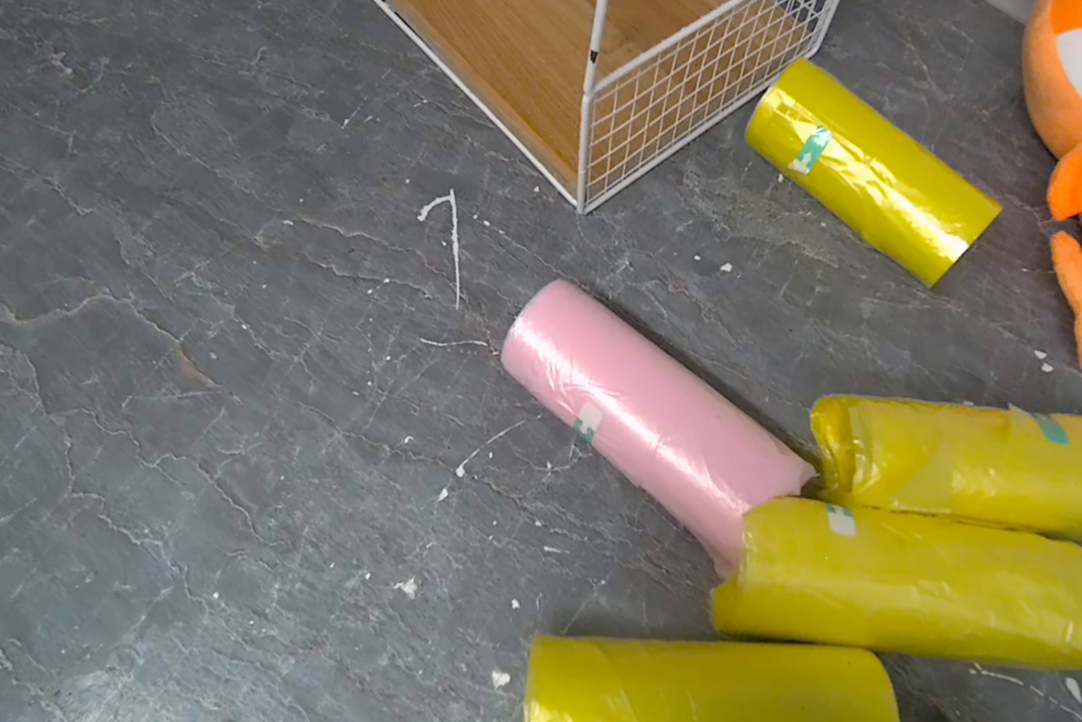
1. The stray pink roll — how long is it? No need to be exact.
12 cm
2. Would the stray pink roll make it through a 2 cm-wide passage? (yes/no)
No
